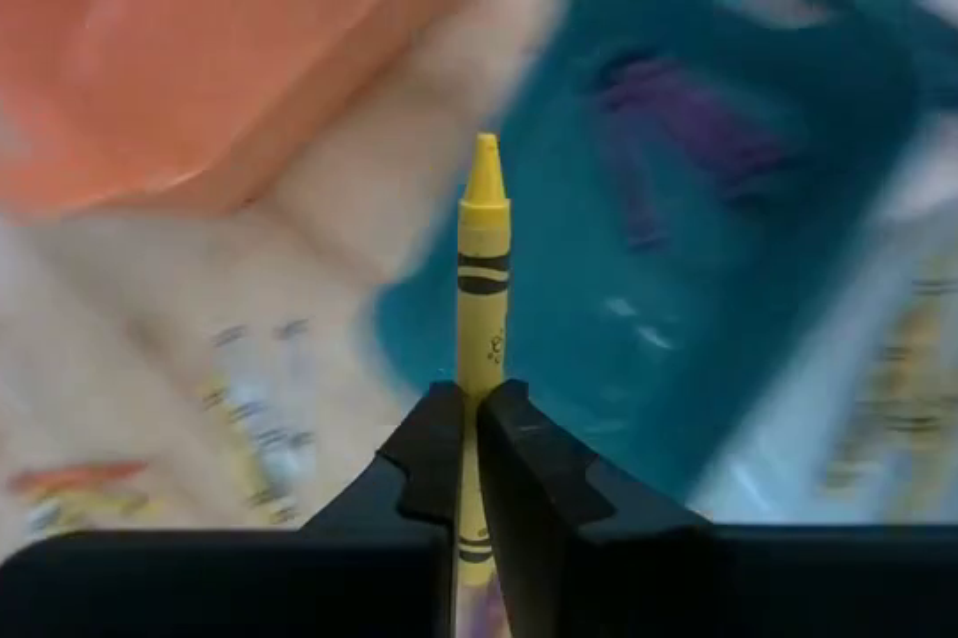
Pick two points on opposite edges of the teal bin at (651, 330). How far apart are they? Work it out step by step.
Physical size ≈ 15.1 cm
Edges: (511, 105), (827, 289)
Size in the image = √((827 - 511)² + (289 - 105)²) = 366 px
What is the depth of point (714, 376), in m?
0.257
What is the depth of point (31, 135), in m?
0.271
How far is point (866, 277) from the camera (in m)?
0.255
